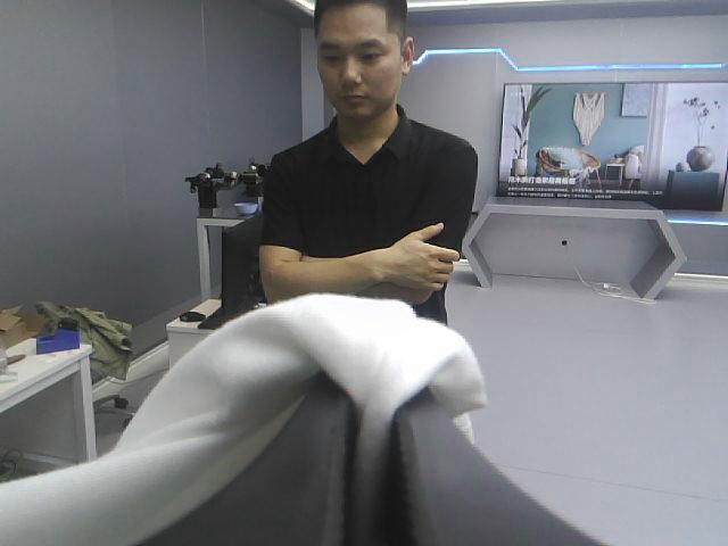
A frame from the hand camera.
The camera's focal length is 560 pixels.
The camera sees point (x=689, y=397) at a depth of 3.0 m.
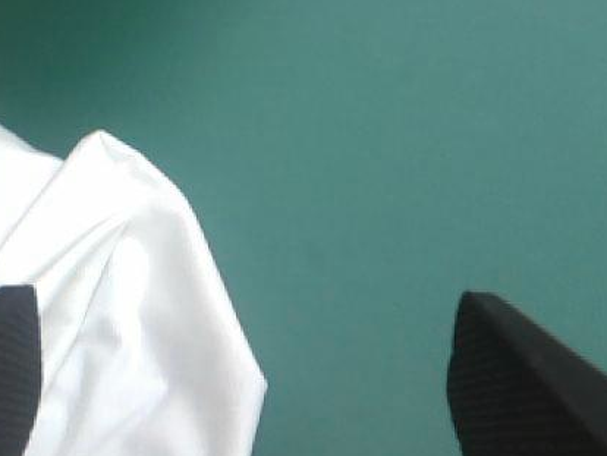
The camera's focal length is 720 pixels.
The camera sees the T-shirt at (x=65, y=270) at a depth of 0.4 m.
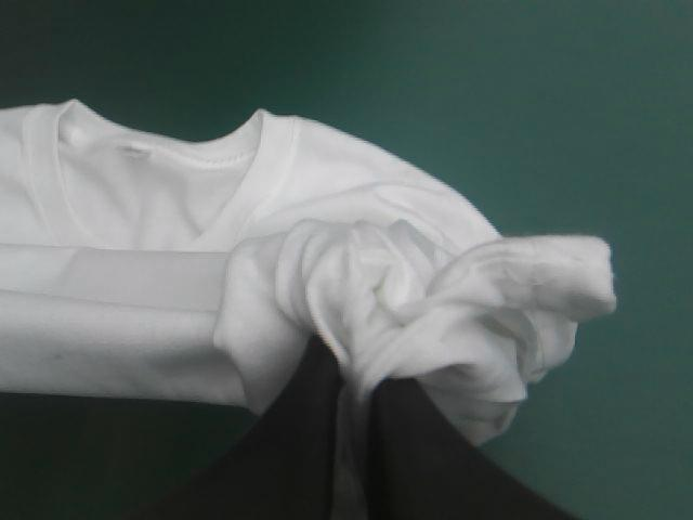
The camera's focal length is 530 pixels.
The camera sees point (x=671, y=300) at a depth of 0.3 m.
